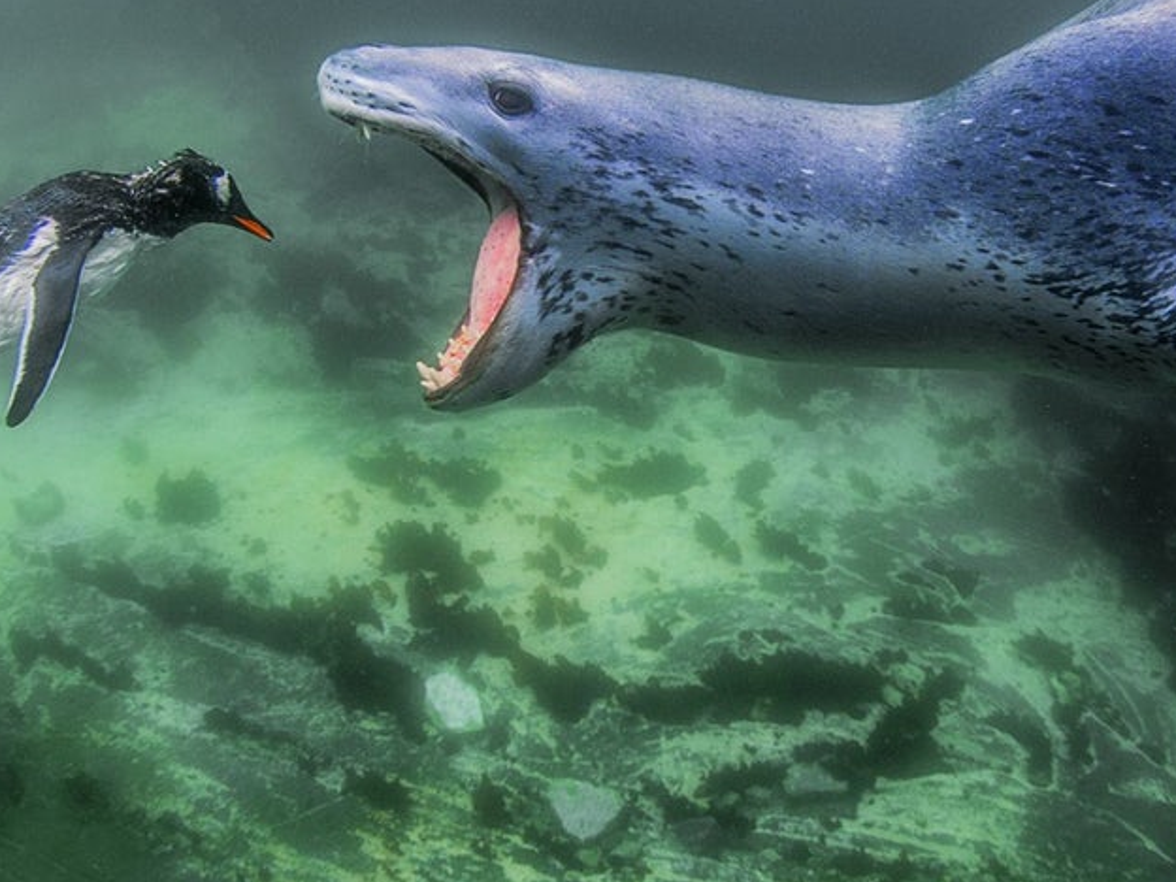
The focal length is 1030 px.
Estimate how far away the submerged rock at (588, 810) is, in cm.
393.4
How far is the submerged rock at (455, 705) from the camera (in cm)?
438.7
